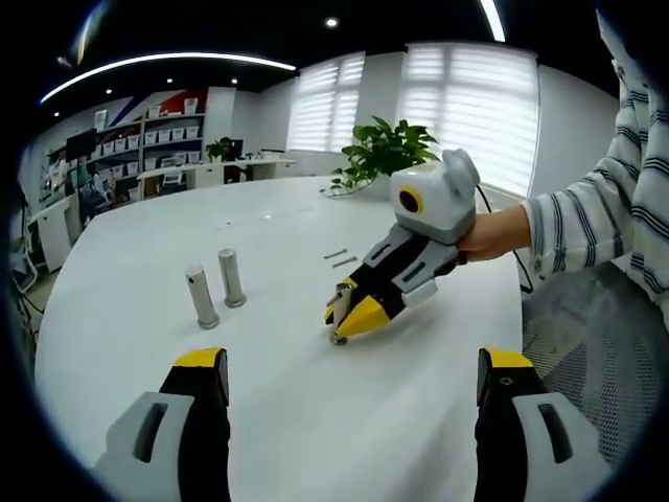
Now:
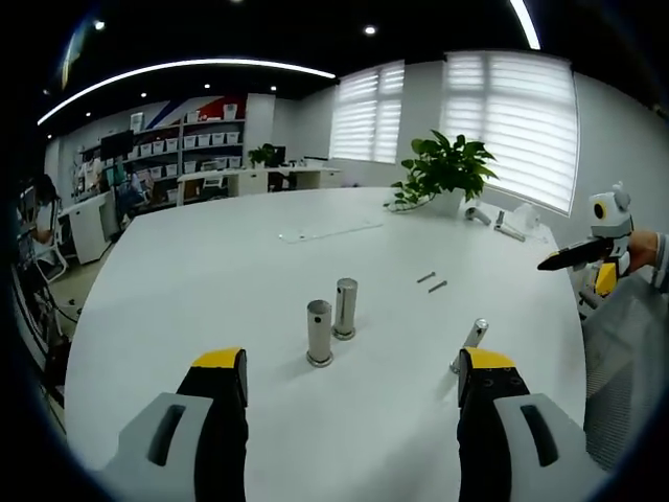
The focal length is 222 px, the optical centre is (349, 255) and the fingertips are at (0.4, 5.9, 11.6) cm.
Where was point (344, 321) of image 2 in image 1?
[231, 289]
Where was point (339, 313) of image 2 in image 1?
[226, 281]
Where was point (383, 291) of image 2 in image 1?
[286, 266]
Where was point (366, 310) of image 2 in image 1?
[263, 282]
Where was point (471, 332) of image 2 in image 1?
[333, 295]
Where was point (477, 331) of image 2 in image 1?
[338, 294]
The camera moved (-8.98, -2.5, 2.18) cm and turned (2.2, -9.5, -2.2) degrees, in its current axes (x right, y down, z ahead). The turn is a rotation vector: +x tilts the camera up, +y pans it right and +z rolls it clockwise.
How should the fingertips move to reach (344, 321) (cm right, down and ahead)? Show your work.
Same point in image 1: (231, 289)
Lens distortion: too large to triangulate
Depth by eye ≈ 21.7 cm
Right of the camera ≈ -0.5 cm
Down from the camera ≈ 6.7 cm
From the fingertips = (right, down, depth) - fingertips = (-0.5, 6.7, 21.7) - (0.4, 5.9, 11.6) = (-0.9, 0.8, 10.1) cm
Would closing now pinch that exact spot? no
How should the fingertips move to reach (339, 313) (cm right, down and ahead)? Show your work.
Same point in image 1: (226, 281)
Lens distortion: too large to triangulate
Depth by eye ≈ 21.5 cm
Right of the camera ≈ -1.0 cm
Down from the camera ≈ 5.8 cm
From the fingertips = (right, down, depth) - fingertips = (-1.0, 5.8, 21.5) - (0.4, 5.9, 11.6) = (-1.4, -0.1, 9.9) cm
Would closing now pinch that exact spot? no
